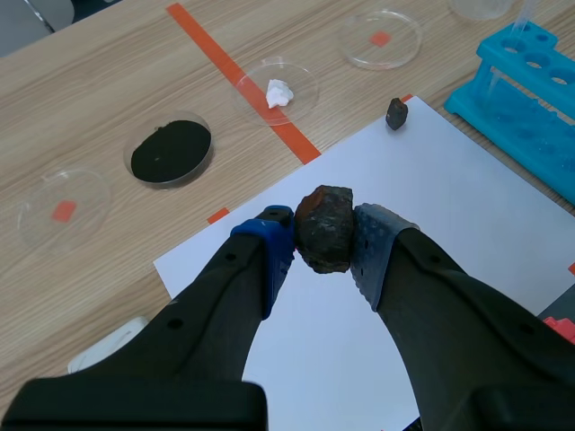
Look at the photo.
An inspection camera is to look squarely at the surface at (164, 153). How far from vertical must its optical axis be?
3 deg
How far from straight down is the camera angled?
29 deg
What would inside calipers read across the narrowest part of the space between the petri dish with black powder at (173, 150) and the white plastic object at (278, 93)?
6.3 cm
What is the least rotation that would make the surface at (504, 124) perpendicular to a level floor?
84 deg
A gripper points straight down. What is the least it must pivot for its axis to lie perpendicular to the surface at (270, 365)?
0 deg
